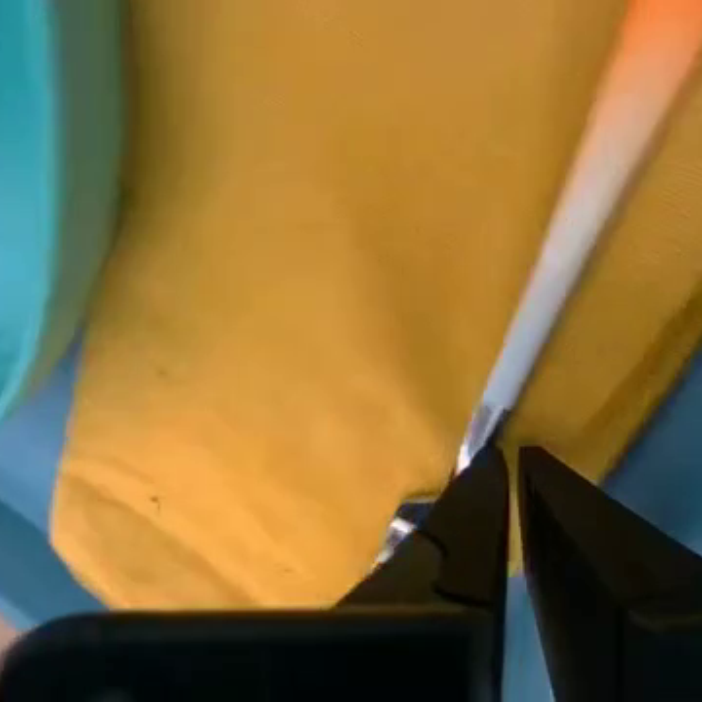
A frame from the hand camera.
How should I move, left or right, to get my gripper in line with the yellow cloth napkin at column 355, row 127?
Left.

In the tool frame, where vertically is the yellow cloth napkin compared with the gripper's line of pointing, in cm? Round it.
6 centimeters up.

